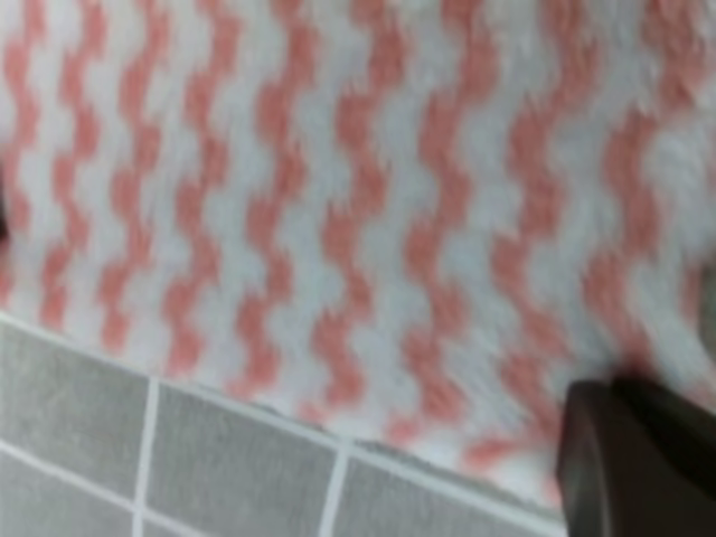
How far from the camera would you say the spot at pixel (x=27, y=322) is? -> From where the picture was taken, the spot at pixel (x=27, y=322) is about 17.5 centimeters away.
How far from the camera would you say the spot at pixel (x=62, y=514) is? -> From where the picture was taken, the spot at pixel (x=62, y=514) is about 19.0 centimeters away.
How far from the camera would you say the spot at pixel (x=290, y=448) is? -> From where the picture was taken, the spot at pixel (x=290, y=448) is about 15.7 centimeters away.
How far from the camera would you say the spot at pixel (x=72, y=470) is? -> From where the picture was taken, the spot at pixel (x=72, y=470) is about 18.4 centimeters away.
